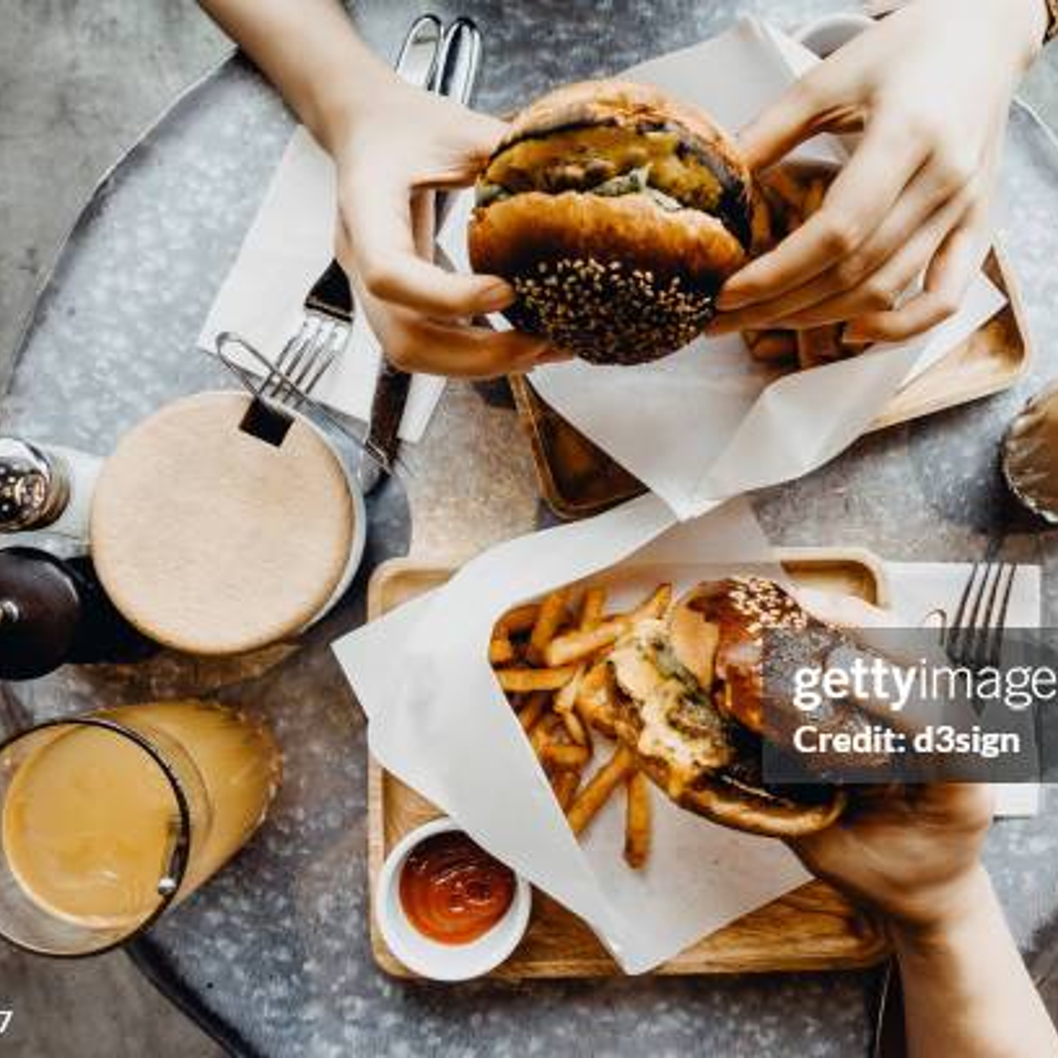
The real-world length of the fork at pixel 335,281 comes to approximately 175 mm.
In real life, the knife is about 200 mm long.
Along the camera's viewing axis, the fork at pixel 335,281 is 597 mm out.
